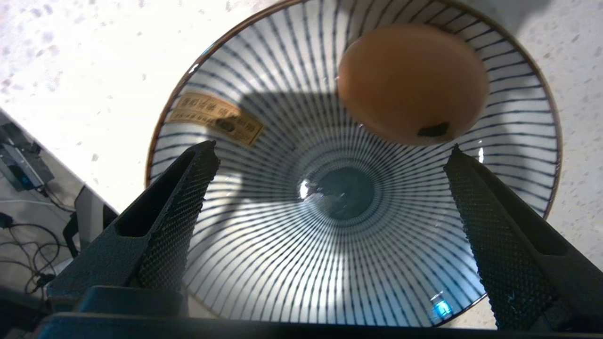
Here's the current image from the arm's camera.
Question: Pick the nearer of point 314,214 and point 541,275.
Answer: point 541,275

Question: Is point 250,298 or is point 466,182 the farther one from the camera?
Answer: point 250,298

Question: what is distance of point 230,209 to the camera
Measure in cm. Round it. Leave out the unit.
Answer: 16

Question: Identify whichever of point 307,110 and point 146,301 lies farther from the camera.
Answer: point 307,110

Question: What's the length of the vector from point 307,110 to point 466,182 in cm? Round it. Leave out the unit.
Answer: 8

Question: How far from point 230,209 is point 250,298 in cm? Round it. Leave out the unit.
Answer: 5

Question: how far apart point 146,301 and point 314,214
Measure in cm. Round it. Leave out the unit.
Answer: 12

